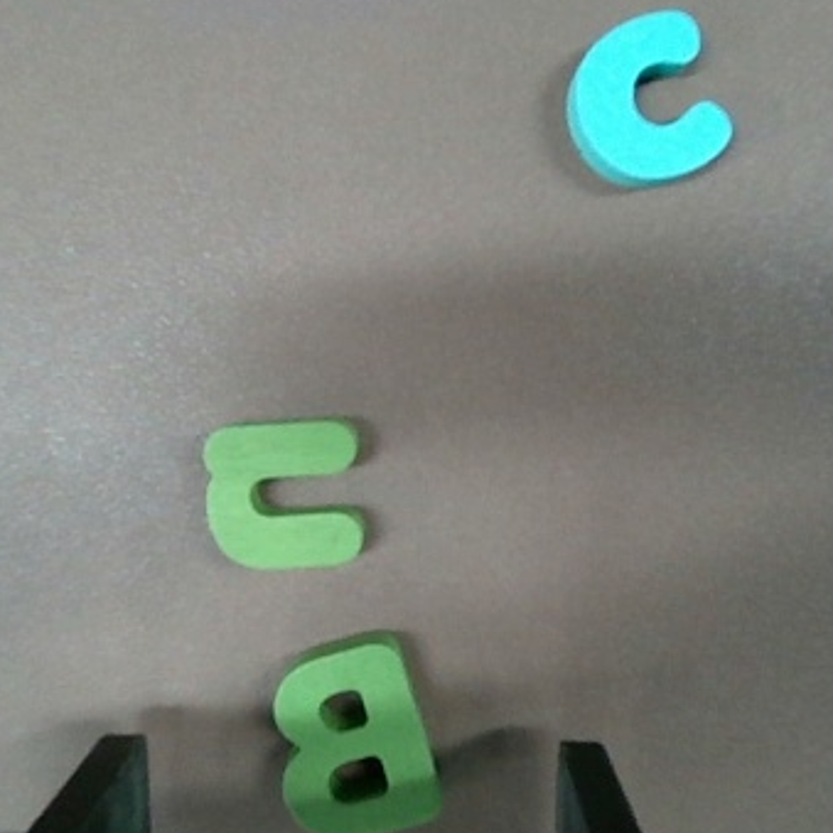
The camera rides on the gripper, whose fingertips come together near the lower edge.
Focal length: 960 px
* **the small green letter at (362, 780) in-plane gripper correction:** right by 0.2 cm; up by 0.6 cm
